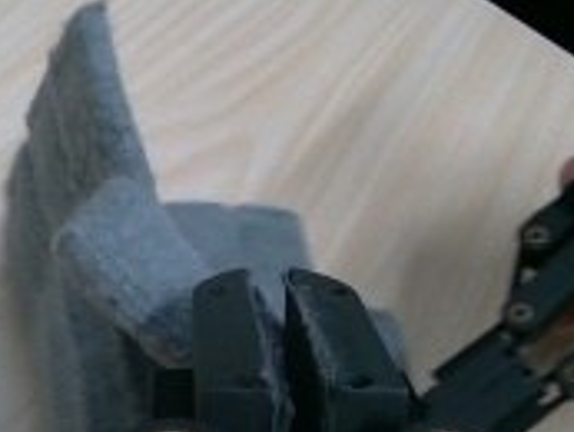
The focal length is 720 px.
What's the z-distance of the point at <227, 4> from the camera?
32.5 cm
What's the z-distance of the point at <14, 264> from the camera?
20.1 cm
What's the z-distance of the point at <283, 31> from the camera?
32.9 cm
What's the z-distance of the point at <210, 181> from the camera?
25.4 cm
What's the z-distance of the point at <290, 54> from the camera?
32.0 cm
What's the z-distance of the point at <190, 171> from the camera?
25.3 cm
